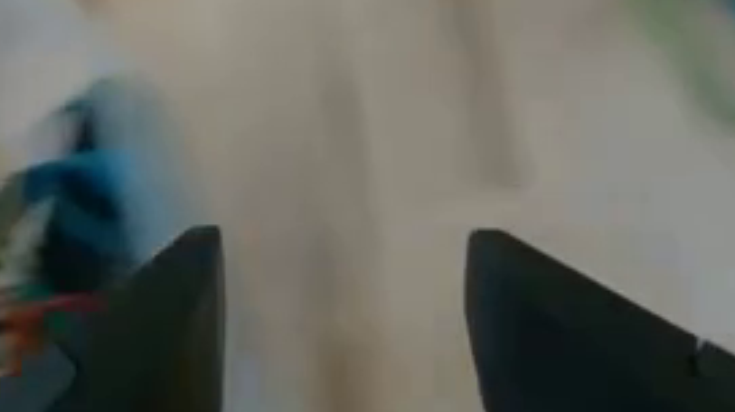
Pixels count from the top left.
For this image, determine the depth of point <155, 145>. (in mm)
Around 265 millimetres.

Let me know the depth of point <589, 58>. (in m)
Its depth is about 0.246 metres.

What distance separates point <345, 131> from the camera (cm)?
Looks like 26.0 centimetres.

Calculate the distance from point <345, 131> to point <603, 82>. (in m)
The distance is about 0.073 metres.

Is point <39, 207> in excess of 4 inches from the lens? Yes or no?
yes

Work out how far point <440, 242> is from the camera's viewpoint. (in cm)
I'd say 24.8 centimetres.

